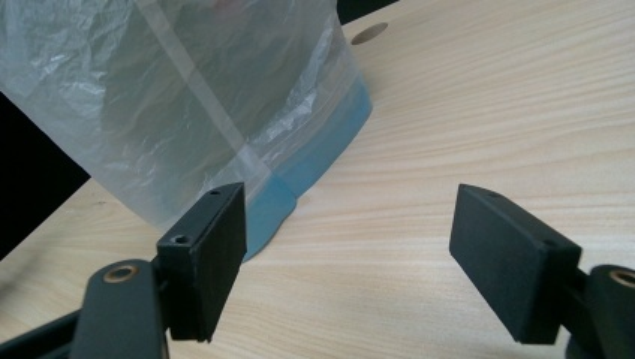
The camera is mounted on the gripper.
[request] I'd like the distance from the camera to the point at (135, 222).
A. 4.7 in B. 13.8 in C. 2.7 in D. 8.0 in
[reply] B
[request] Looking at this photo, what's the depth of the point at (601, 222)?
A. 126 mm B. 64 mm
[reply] A
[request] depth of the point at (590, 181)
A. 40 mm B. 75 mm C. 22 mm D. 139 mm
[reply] D
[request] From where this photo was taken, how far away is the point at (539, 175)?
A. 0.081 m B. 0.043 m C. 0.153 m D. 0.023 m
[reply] C
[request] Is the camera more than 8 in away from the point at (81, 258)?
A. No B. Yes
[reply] B
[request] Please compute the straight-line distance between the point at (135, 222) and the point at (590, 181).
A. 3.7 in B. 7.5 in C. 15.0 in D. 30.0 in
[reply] C
